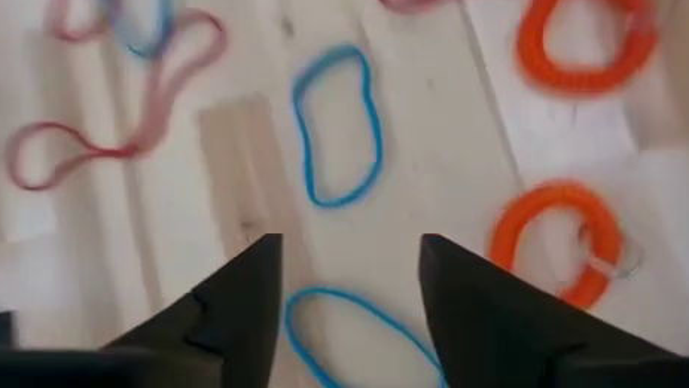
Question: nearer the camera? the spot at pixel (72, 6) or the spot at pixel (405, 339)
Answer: The spot at pixel (405, 339).

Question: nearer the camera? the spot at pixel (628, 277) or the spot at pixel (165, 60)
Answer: The spot at pixel (628, 277).

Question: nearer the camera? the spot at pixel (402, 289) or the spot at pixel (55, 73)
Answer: The spot at pixel (402, 289).

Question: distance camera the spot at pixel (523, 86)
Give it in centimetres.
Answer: 20.3cm.

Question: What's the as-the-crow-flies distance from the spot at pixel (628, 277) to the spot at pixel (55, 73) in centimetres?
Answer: 28.4cm.

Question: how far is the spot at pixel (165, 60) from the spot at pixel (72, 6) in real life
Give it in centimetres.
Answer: 6.8cm.

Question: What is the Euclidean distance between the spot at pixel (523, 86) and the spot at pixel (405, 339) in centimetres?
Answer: 11.5cm.

